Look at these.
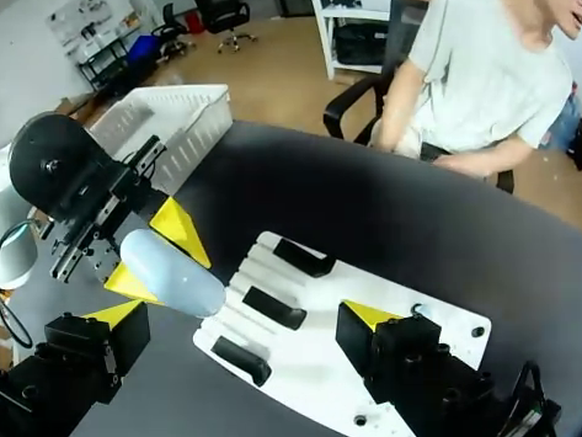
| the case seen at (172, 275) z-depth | 3.8 inches |
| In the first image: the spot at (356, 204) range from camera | 12.6 inches |
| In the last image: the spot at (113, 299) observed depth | 12.0 inches |
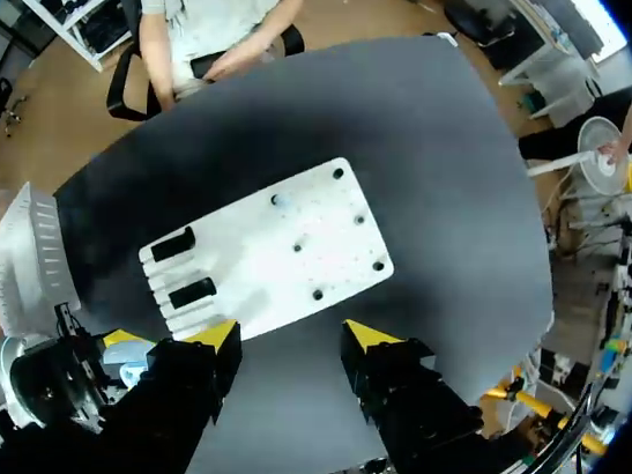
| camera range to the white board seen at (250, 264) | 10.9 inches |
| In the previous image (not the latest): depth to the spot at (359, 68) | 63.5 inches |
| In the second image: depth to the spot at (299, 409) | 11.2 inches |
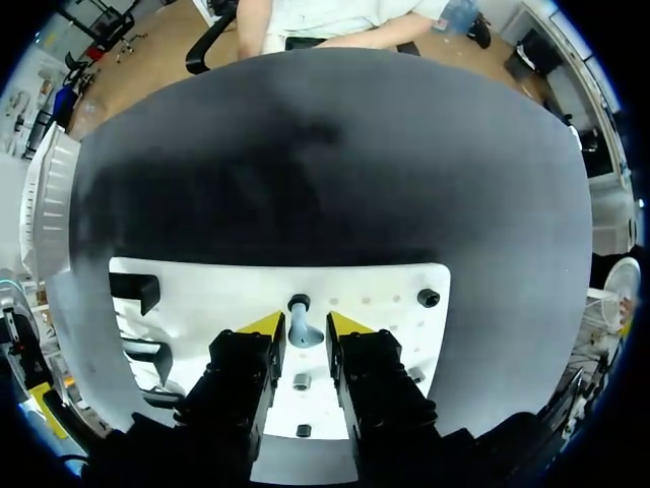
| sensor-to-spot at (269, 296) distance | 5.1 inches |
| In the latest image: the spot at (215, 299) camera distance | 5.2 inches |
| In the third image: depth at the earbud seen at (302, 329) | 3.6 inches |
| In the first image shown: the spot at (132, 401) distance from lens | 8.6 inches |
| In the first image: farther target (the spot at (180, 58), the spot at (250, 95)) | the spot at (180, 58) |
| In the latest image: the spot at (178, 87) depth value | 5.8 inches |
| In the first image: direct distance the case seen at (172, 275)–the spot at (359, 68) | 77.0 inches |
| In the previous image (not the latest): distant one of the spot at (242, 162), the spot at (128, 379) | the spot at (242, 162) |
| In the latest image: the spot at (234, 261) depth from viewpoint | 5.5 inches |
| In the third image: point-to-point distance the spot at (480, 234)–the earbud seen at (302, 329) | 5.7 inches |
